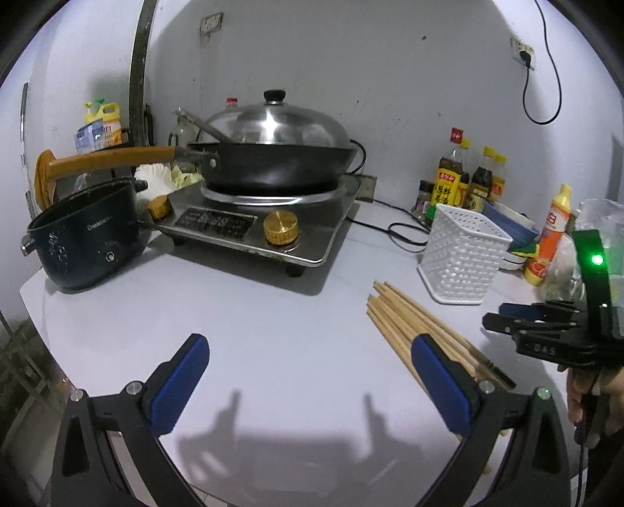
Q1. From this vantage point, how far off is the lidded wok near <272, 155>?
1. 289 millimeters 2. 490 millimeters
A1. 1. 289 millimeters

Q2. What distance is the spot at <398, 376> from the camera at?
1. 208 millimeters 2. 296 millimeters 3. 146 millimeters 4. 102 millimeters
A2. 1. 208 millimeters

Q3. Distance of the induction cooker near <265, 230> from the lens?
1. 262 millimeters 2. 156 millimeters 3. 93 millimeters
A3. 1. 262 millimeters

Q4. From the camera's point of view, which is nearer: the spot at <172, 94> or the spot at <139, 328>?
1. the spot at <172, 94> 2. the spot at <139, 328>
A4. 2. the spot at <139, 328>

Q5. which is nearer, the spot at <259, 201> or the spot at <152, 353>
1. the spot at <259, 201> 2. the spot at <152, 353>
A5. 2. the spot at <152, 353>

